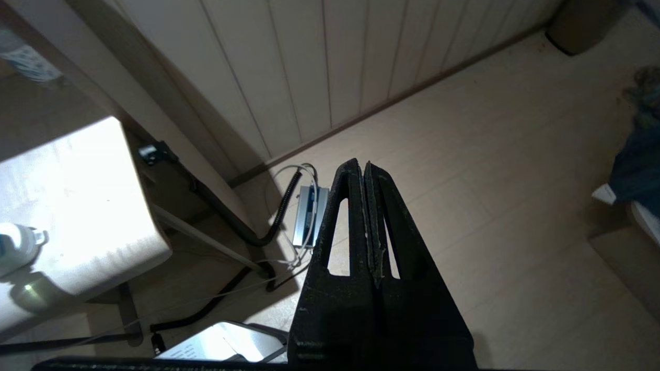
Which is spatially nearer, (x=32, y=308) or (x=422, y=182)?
(x=32, y=308)

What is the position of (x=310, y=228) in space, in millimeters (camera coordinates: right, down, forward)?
(-66, 151, 1181)

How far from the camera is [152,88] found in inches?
25.19

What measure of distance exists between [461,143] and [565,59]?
0.655m

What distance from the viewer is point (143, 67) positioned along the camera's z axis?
0.588m

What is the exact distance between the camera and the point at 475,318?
3.637ft

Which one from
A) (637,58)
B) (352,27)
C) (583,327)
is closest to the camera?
(352,27)

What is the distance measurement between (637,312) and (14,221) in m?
1.629

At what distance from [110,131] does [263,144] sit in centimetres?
61.7

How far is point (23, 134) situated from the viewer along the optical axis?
1.621ft

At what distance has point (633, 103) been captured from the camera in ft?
4.515

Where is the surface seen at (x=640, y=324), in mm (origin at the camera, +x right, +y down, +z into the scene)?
(1024, 458, 1100)

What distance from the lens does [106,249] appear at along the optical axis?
424 millimetres

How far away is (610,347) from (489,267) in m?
0.440

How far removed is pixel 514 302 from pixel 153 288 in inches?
47.96

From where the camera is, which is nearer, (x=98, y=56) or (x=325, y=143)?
(x=98, y=56)

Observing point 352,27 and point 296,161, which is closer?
point 352,27

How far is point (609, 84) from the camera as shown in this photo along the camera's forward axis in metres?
1.406

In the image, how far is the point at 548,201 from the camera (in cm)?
123.3

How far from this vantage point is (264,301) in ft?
3.868

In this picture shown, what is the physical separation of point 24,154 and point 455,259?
3.766ft

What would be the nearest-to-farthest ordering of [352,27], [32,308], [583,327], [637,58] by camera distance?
[32,308] < [352,27] < [583,327] < [637,58]

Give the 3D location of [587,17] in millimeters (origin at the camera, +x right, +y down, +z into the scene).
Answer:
(1005, -656, 1302)
